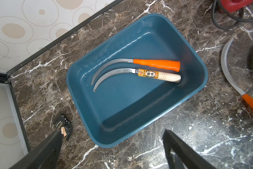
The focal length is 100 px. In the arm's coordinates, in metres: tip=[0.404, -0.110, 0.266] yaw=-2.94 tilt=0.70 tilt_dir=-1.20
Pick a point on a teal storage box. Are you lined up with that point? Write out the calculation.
Teal storage box: at (125, 108)
Going straight down, the gripper lands at: (124, 110)
Gap right in the image ≈ 0.006 m
Gap up in the image ≈ 0.008 m
Image right, in the arm's axes = (cos(yaw), sin(yaw)) = (cos(-2.94), sin(-2.94)) = (-0.980, -0.200)
Image up, in the arm's axes = (-sin(yaw), cos(yaw)) = (0.200, -0.980)
Move = gap right · image right + gap up · image up = 0.006 · (-0.980, -0.200) + 0.008 · (0.200, -0.980) = (-0.004, -0.009) m
Goal = tip + move = (0.404, -0.110) + (-0.004, -0.009) = (0.400, -0.119) m
Length of the move = √((-0.004)² + (-0.009)²) = 0.010 m
Lined up (within 0.02 m)? 0.010 < 0.02, so yes
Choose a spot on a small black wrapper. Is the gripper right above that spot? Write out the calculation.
Small black wrapper: at (63, 127)
Going straight down, the gripper lands at: (124, 110)
Gap right in the image ≈ -0.201 m
Gap up in the image ≈ -0.048 m
Image right, in the arm's axes = (cos(yaw), sin(yaw)) = (cos(-2.94), sin(-2.94)) = (-0.980, -0.200)
Image up, in the arm's axes = (-sin(yaw), cos(yaw)) = (0.200, -0.980)
Move = gap right · image right + gap up · image up = -0.201 · (-0.980, -0.200) + (-0.048) · (0.200, -0.980) = (0.187, 0.087) m
Goal = tip + move = (0.404, -0.110) + (0.187, 0.087) = (0.591, -0.023) m
Length of the move = √(0.187² + 0.087²) = 0.206 m
Lined up (within 0.02 m)? 0.206 ≥ 0.02, so no
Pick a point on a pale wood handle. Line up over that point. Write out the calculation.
Pale wood handle: at (158, 75)
Going straight down, the gripper lands at: (124, 110)
Gap right in the image ≈ 0.108 m
Gap up in the image ≈ 0.099 m
Image right, in the arm's axes = (cos(yaw), sin(yaw)) = (cos(-2.94), sin(-2.94)) = (-0.980, -0.200)
Image up, in the arm's axes = (-sin(yaw), cos(yaw)) = (0.200, -0.980)
Move = gap right · image right + gap up · image up = 0.108 · (-0.980, -0.200) + 0.099 · (0.200, -0.980) = (-0.086, -0.119) m
Goal = tip + move = (0.404, -0.110) + (-0.086, -0.119) = (0.318, -0.229) m
Length of the move = √((-0.086)² + (-0.119)²) = 0.147 m
Already lined up (within 0.02 m)? 0.147 ≥ 0.02, so no
